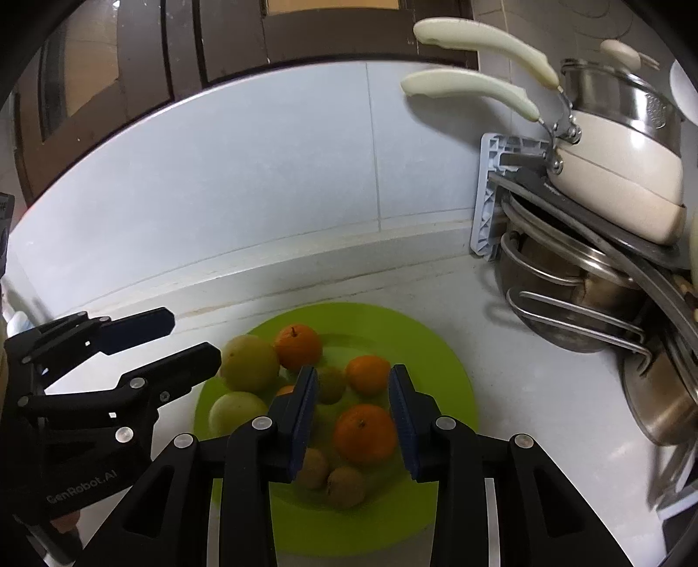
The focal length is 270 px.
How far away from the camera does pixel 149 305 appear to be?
11.12 inches

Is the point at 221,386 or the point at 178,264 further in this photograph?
the point at 178,264

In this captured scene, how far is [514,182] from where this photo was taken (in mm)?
213

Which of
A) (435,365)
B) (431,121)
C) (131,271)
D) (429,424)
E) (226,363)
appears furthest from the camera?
(131,271)

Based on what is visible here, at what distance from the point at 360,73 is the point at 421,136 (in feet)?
0.313

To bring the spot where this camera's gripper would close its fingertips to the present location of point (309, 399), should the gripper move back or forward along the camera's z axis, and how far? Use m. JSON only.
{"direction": "back", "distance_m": 0.028}

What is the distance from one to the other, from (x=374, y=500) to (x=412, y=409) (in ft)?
0.341

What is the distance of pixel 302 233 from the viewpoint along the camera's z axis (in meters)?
0.296

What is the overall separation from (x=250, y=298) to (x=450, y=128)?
312mm

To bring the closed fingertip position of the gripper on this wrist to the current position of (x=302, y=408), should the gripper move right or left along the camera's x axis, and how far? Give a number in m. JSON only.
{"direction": "left", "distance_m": 0.020}

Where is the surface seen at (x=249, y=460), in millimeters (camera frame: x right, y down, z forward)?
(-29, 44, 61)

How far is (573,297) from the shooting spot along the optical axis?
16.7cm

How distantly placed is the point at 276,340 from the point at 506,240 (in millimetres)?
208

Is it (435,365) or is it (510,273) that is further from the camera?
(510,273)

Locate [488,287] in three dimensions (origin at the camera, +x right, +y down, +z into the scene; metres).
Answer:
(0.162, -0.016, 0.294)

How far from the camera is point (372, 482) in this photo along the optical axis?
0.493ft

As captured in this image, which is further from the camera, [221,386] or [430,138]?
[430,138]

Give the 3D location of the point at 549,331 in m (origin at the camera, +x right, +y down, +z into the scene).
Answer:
(0.193, 0.030, 0.212)

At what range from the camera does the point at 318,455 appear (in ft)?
0.503

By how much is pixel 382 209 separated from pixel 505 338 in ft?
0.641

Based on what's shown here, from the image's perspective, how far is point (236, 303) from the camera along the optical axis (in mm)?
314

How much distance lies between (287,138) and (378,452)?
0.901 ft

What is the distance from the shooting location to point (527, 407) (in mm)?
179

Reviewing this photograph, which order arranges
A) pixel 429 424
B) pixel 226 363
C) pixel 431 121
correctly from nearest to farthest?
1. pixel 429 424
2. pixel 226 363
3. pixel 431 121

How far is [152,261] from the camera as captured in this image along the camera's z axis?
0.866ft

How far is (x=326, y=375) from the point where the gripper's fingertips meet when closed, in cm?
6.9

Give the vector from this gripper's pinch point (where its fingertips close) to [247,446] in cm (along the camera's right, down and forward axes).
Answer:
(-3.2, 0.6, -6.3)
